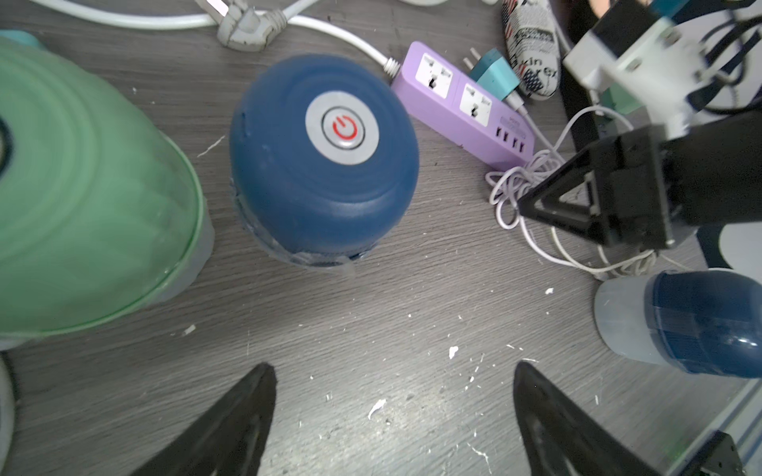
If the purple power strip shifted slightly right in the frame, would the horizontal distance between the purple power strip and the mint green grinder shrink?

no

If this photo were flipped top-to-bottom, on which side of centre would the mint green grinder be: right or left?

left

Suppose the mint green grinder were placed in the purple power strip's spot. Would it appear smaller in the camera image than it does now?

yes

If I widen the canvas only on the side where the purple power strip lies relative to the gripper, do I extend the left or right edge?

right

